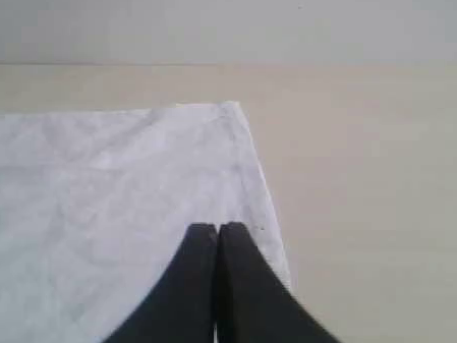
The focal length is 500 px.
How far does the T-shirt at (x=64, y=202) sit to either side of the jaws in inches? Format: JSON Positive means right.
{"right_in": -4.9}
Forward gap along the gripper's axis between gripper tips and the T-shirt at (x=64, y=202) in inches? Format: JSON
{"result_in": 10.8}
